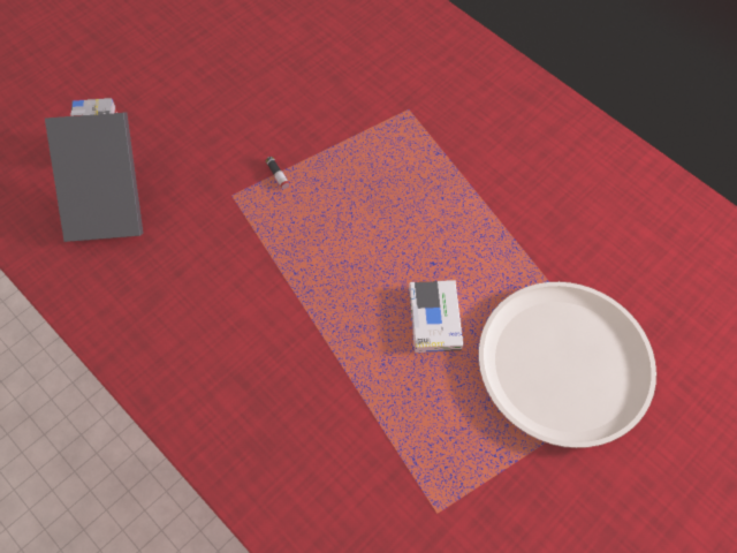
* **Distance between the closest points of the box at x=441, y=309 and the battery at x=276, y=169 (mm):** 192
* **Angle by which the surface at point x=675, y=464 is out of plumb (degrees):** 90
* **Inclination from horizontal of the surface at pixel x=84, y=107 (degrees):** 0
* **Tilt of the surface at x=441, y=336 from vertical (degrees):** 90
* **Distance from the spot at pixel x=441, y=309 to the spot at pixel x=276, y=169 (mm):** 261
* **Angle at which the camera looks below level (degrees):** 62
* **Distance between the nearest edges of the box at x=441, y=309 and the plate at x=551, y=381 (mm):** 17
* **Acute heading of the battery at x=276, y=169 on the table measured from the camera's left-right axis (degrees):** 60
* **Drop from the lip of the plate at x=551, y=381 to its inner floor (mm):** 12
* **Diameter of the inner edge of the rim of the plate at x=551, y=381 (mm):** 174
